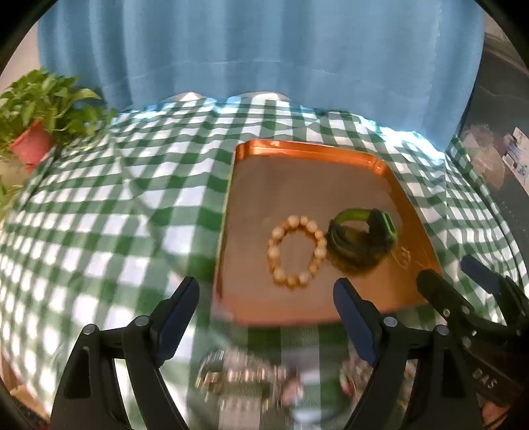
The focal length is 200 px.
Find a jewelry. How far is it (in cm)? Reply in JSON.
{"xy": [293, 281], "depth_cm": 17.7}
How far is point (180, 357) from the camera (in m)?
0.129
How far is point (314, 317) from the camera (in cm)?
15.8
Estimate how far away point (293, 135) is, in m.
0.330
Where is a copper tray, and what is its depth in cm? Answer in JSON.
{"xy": [280, 179], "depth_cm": 26.3}
